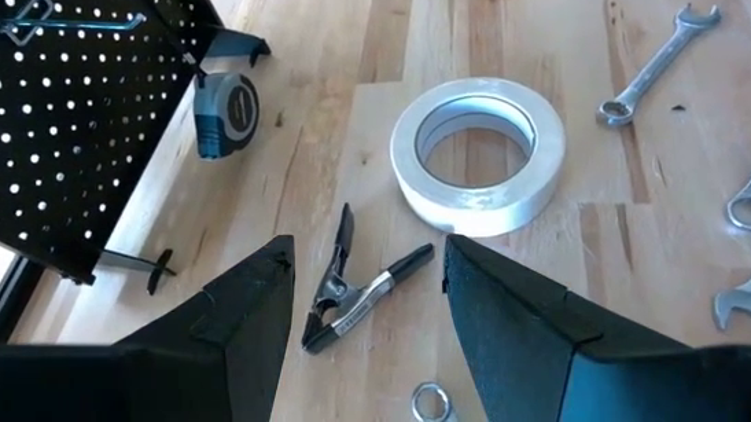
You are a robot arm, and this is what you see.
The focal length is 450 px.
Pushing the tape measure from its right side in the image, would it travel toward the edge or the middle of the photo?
the edge
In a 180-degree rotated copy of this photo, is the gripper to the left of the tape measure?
yes
